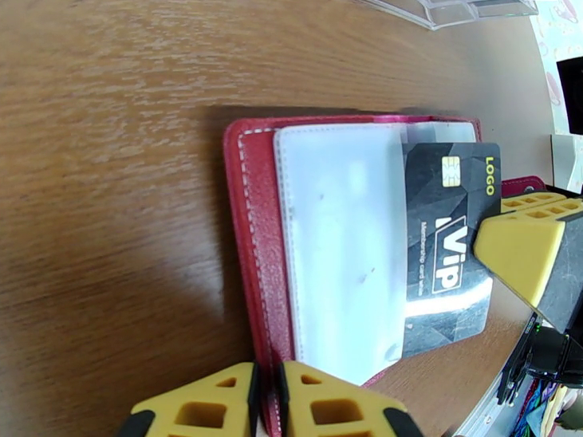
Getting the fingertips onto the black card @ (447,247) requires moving 58 millimetres right, 22 millimetres up and 28 millimetres forward.
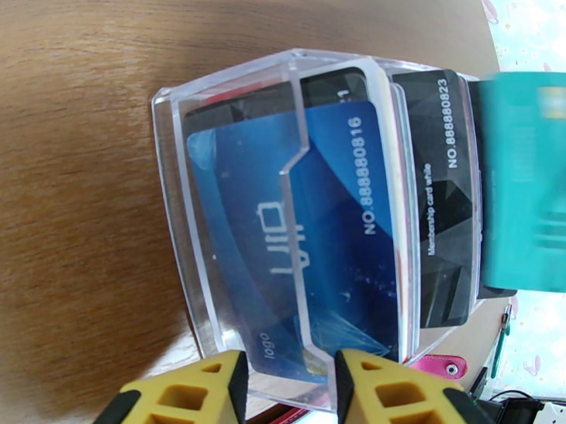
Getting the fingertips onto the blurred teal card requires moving 80 millimetres right, 47 millimetres up and 23 millimetres forward.
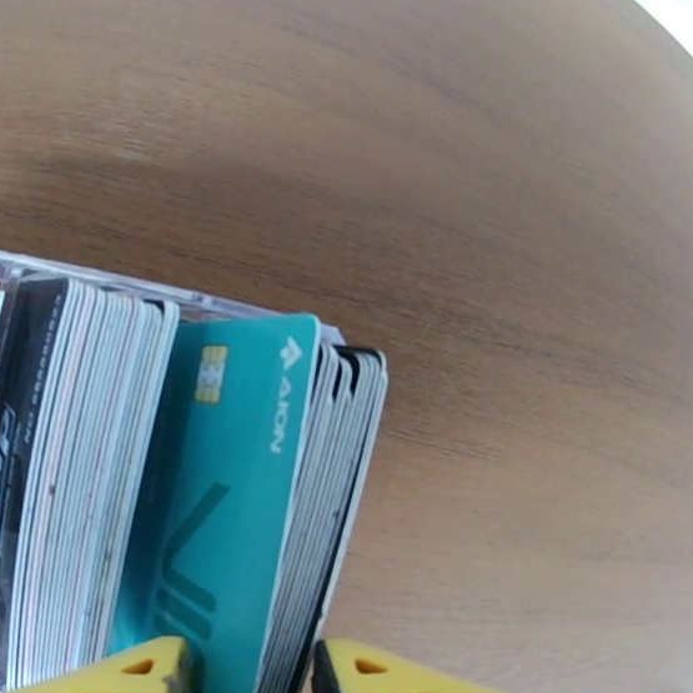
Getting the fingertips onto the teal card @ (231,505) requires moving 10 millimetres left, 26 millimetres up and 11 millimetres forward.
